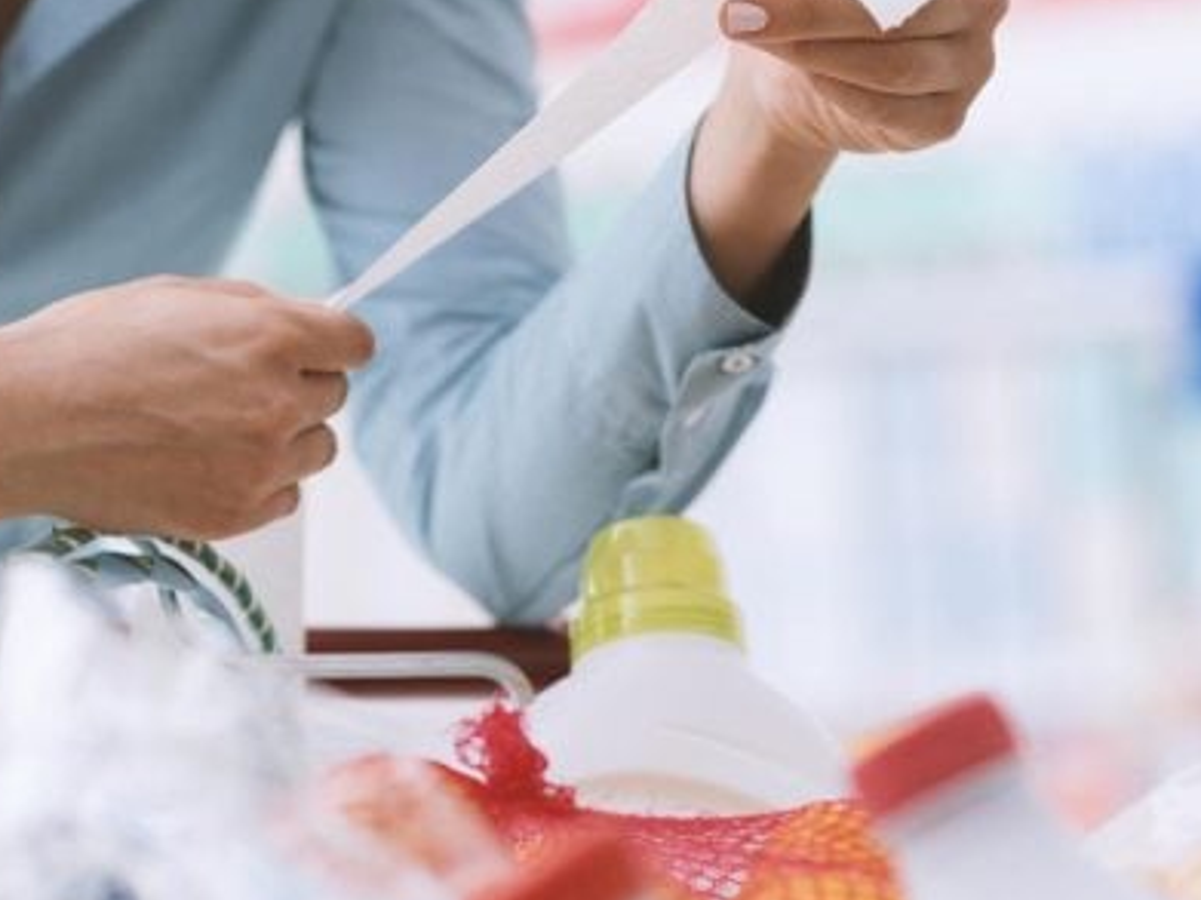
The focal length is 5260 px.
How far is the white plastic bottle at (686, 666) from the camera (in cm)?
134.6
